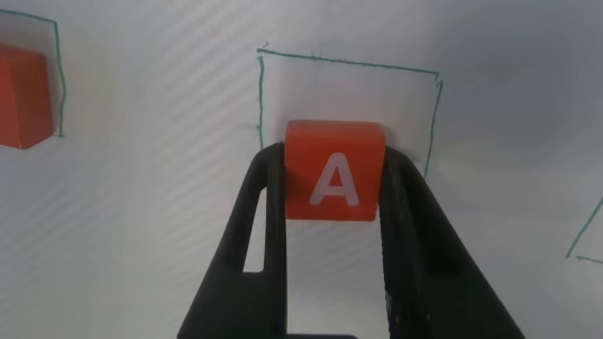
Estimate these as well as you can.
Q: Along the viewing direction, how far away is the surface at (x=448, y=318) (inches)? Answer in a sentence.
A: Looking through the camera, the surface at (x=448, y=318) is about 2.7 inches away.
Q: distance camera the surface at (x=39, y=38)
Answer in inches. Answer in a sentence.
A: From the look of it, the surface at (x=39, y=38) is 4.5 inches from the camera.
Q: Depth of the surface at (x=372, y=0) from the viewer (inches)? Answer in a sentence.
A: Along the camera's viewing axis, the surface at (x=372, y=0) is 4.1 inches out.
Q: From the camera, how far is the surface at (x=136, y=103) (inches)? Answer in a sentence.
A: Looking through the camera, the surface at (x=136, y=103) is about 4.8 inches away.
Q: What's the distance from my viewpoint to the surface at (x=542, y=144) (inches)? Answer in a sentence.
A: The camera's distance to the surface at (x=542, y=144) comes out to 4.7 inches.
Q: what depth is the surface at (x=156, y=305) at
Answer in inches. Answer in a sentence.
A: The surface at (x=156, y=305) lies at roughly 6.5 inches from the camera.
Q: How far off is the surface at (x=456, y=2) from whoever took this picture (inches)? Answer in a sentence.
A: The camera sees the surface at (x=456, y=2) at a depth of 4.0 inches.
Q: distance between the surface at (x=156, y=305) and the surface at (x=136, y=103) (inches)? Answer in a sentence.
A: The estimated distance from the surface at (x=136, y=103) to the surface at (x=156, y=305) is 3.7 inches.
